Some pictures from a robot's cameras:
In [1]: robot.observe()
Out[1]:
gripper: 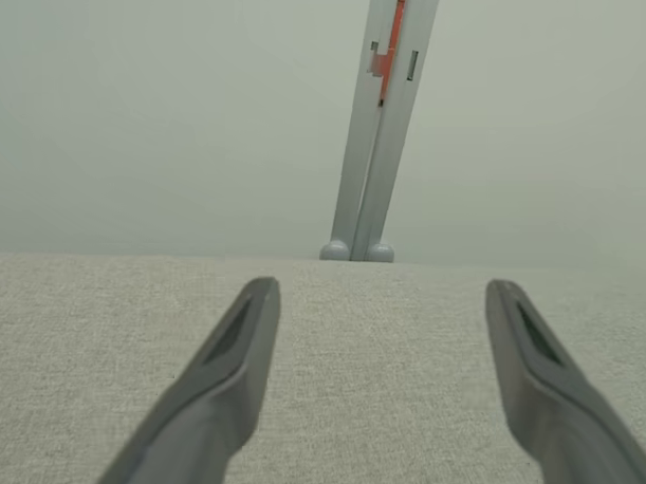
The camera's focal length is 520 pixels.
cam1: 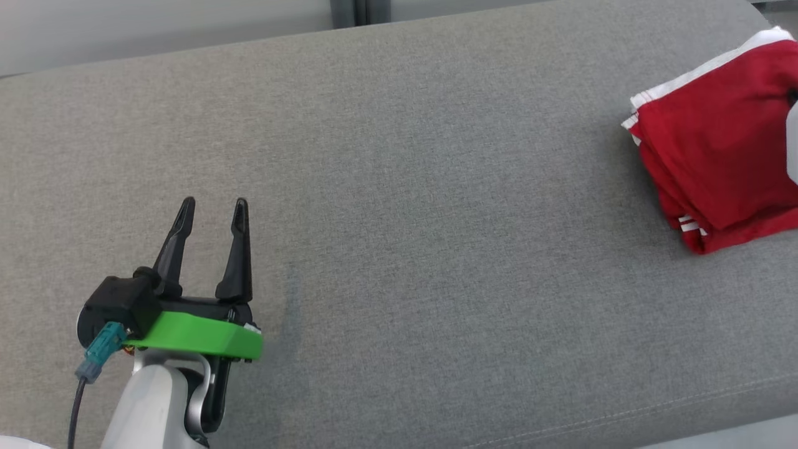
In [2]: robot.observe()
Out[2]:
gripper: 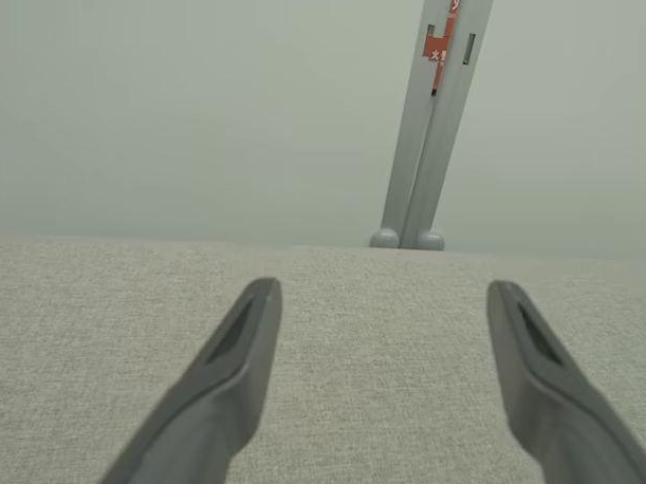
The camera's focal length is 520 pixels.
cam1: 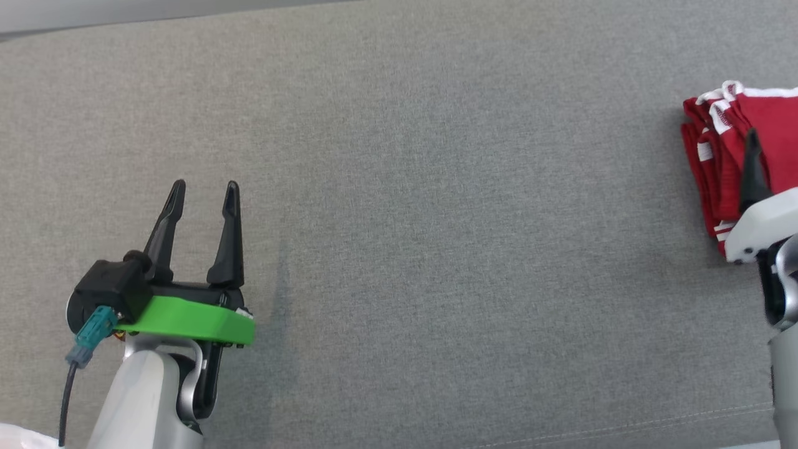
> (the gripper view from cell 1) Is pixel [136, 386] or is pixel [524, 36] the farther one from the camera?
pixel [524, 36]
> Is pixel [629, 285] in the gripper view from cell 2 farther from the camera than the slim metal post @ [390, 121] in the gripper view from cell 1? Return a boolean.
false
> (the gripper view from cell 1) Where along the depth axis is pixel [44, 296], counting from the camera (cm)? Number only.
31.3
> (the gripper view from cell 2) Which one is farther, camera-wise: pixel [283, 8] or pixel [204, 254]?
pixel [283, 8]
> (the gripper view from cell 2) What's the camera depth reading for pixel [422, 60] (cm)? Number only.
61.1
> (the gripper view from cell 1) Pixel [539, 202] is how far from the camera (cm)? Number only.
75.1
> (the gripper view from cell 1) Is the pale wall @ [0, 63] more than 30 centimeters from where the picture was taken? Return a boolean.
true
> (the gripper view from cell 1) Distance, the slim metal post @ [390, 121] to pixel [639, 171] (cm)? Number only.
40.8
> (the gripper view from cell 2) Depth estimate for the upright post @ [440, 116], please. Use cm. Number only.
64.5
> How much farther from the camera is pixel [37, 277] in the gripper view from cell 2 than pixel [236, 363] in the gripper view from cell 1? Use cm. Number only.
22.6
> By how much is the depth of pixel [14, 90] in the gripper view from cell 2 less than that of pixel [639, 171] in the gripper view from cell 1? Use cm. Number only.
17.1
